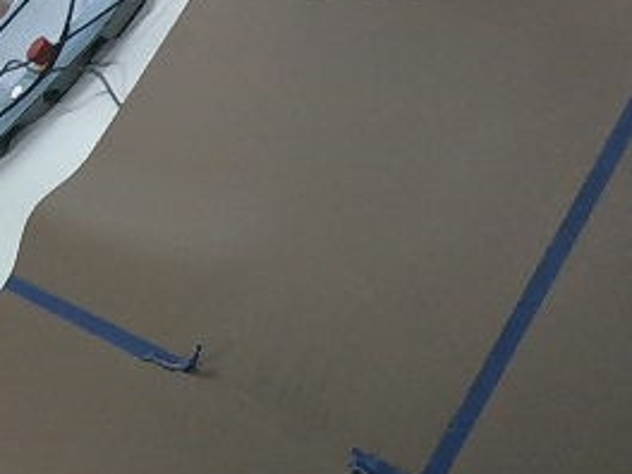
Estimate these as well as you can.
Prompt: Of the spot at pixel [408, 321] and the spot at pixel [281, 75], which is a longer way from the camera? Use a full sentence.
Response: Between the spot at pixel [408, 321] and the spot at pixel [281, 75], the more distant from the lens is the spot at pixel [281, 75].

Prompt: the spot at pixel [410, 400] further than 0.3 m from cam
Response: Yes.

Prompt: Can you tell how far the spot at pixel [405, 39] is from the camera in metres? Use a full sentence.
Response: The estimated depth of the spot at pixel [405, 39] from the camera is 0.556 m.

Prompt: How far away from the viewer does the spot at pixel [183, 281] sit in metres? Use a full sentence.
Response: The spot at pixel [183, 281] appears at a camera distance of 0.569 m.

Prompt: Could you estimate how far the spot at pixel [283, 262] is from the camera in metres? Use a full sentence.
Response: The distance from the camera to the spot at pixel [283, 262] is 0.521 m.

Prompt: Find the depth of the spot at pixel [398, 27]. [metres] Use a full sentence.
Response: The estimated depth of the spot at pixel [398, 27] from the camera is 0.565 m.

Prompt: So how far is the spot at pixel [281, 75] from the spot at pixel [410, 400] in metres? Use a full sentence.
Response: Measured in 3D, the distance from the spot at pixel [281, 75] to the spot at pixel [410, 400] is 0.255 m.

